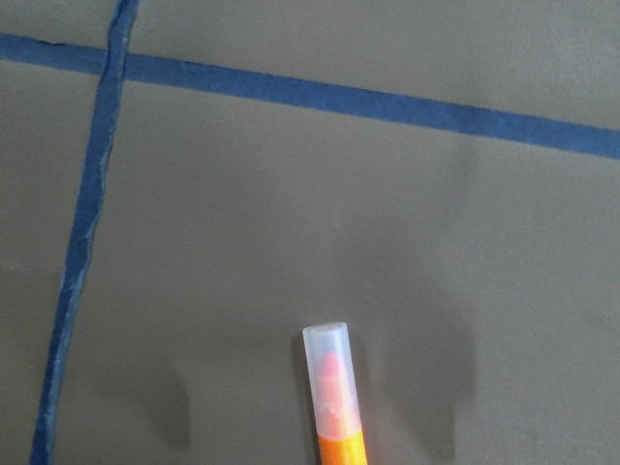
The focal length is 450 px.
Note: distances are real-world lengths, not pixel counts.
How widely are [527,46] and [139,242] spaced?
0.16 metres

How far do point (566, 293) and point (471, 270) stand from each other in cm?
3.5

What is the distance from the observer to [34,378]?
169mm

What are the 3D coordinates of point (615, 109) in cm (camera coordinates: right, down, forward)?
(11.0, -4.5, 16.2)

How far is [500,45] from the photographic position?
0.16 meters

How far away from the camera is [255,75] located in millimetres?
168

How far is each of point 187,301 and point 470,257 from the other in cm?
10.5

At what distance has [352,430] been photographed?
0.16 metres

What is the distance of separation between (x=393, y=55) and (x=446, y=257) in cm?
7.6

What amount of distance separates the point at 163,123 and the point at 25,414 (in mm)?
121

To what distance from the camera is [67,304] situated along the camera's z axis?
6.65 inches

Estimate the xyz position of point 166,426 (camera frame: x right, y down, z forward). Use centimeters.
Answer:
(-5.4, 7.1, 16.7)

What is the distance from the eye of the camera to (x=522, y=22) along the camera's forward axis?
164mm

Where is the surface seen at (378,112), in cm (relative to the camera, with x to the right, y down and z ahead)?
(2.5, -4.5, 16.5)

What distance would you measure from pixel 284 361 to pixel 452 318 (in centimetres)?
6.3

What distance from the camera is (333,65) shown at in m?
0.17

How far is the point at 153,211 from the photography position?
0.17 m

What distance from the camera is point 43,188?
170mm
